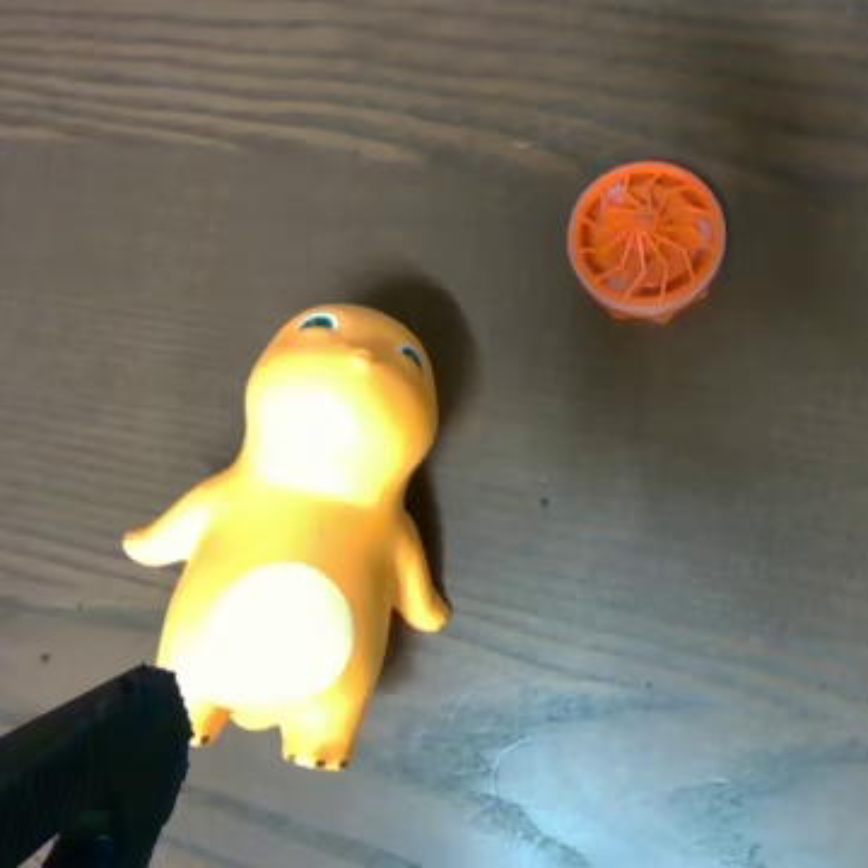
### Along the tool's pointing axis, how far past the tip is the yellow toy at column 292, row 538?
Along the gripper's pointing direction, the yellow toy at column 292, row 538 lies ahead of the fingertips by 11.9cm.

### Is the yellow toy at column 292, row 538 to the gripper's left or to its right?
The side of the gripper that the yellow toy at column 292, row 538 is on is the left.

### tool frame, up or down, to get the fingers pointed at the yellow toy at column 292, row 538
To aim directly at the yellow toy at column 292, row 538, the end effector must shift, in its own frame, down.

